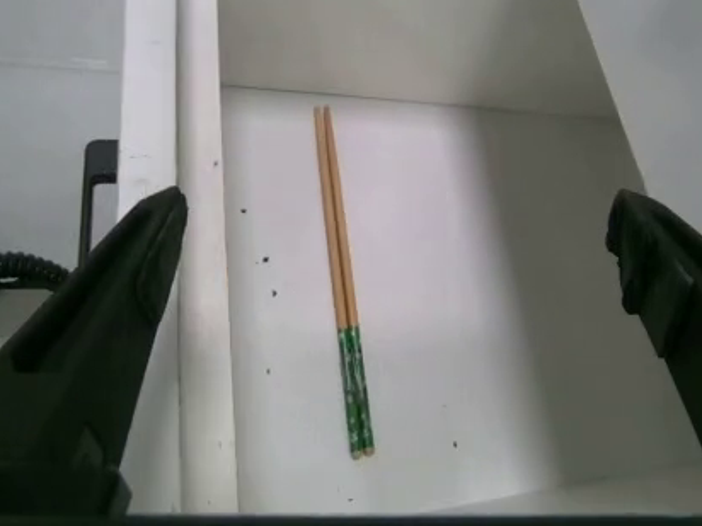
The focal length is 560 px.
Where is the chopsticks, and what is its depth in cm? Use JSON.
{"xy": [338, 269], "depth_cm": 35.4}
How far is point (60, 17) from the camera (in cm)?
77.8
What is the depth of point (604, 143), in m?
0.462
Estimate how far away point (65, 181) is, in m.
0.685
